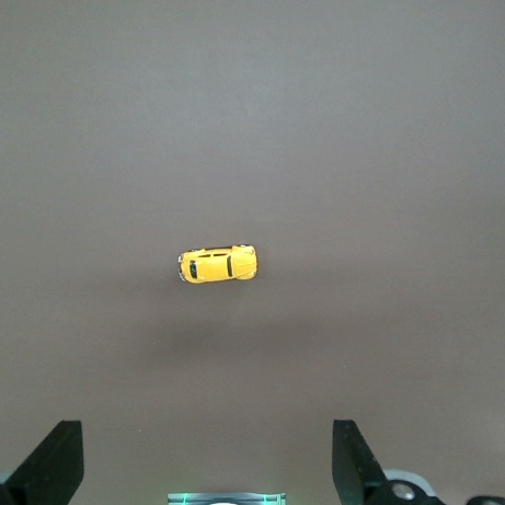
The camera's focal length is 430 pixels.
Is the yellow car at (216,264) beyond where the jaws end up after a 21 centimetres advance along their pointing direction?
Yes.
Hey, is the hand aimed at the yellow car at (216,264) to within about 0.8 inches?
No.
